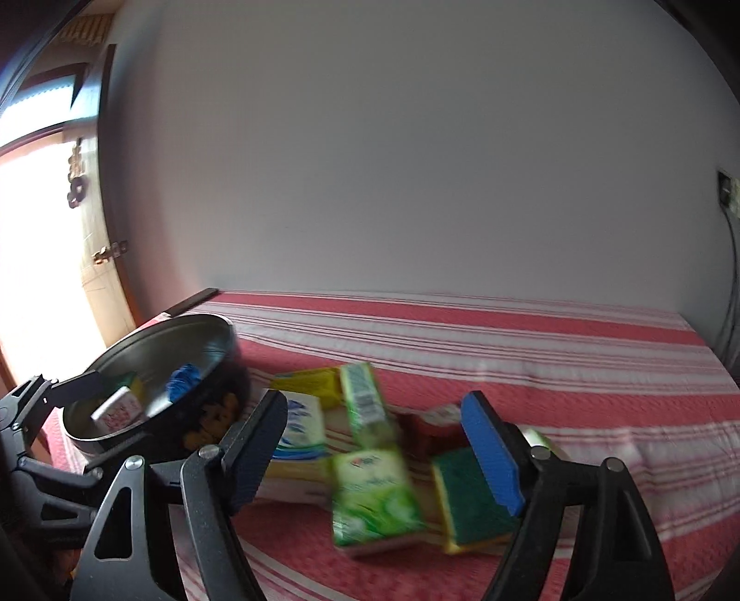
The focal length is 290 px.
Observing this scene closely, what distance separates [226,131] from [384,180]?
37.5cm

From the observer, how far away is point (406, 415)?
0.200m

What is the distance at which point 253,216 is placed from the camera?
530 millimetres

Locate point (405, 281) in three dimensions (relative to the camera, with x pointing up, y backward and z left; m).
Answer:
(0.064, -0.498, -0.058)

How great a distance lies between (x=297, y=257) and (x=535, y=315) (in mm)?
440

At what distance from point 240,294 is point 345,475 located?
1.830 feet

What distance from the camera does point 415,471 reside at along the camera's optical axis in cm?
18.2

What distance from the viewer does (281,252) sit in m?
0.548

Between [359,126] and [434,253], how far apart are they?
0.251 m

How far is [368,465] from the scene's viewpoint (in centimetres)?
16.3

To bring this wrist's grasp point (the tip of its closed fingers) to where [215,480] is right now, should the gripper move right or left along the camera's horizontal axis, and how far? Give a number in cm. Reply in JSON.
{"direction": "left", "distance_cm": 4.3}

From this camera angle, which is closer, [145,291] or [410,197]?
[410,197]

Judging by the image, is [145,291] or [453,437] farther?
[145,291]

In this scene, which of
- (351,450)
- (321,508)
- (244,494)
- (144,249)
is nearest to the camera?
(244,494)

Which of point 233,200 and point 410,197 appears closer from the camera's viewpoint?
point 410,197

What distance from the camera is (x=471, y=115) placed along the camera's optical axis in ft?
1.095

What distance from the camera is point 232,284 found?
2.067 feet

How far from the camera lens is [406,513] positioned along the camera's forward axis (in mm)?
130

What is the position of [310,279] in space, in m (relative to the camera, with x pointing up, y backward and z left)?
(0.077, -0.556, 0.124)

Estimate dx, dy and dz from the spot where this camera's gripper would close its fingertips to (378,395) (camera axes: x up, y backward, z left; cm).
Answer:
(-1.8, -6.6, -0.3)

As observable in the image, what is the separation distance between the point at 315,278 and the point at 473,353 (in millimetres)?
355

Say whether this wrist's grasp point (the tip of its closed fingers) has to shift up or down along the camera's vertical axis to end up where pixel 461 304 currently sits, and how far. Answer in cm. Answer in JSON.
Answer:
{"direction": "up", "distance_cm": 5.6}

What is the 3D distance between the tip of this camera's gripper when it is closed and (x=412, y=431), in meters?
0.082

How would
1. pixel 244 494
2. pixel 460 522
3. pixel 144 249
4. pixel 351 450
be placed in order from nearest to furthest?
pixel 244 494, pixel 460 522, pixel 351 450, pixel 144 249

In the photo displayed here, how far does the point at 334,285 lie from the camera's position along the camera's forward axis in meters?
0.546

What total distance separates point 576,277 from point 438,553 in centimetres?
45.7

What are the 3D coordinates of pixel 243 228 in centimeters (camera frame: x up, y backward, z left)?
(19.3, -55.0, 27.7)
